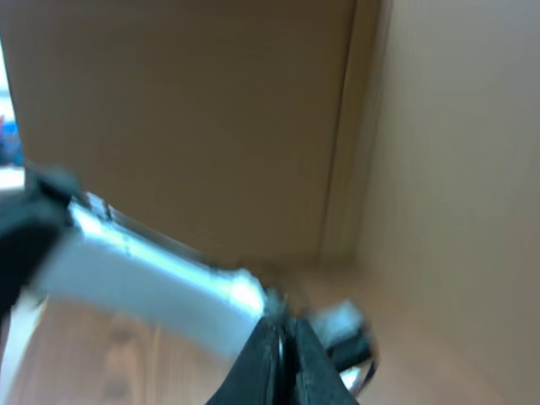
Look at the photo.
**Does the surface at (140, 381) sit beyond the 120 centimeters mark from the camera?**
No.

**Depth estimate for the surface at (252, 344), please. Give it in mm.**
Close to 76 millimeters.

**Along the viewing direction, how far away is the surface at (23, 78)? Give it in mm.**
709 millimeters from the camera.

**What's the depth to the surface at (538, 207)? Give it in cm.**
The camera is 52.7 centimeters from the surface at (538, 207).

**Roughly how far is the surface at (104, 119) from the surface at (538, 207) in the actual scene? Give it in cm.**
Around 80.3 centimeters.

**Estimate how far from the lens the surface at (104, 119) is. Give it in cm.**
The depth is 76.6 centimeters.

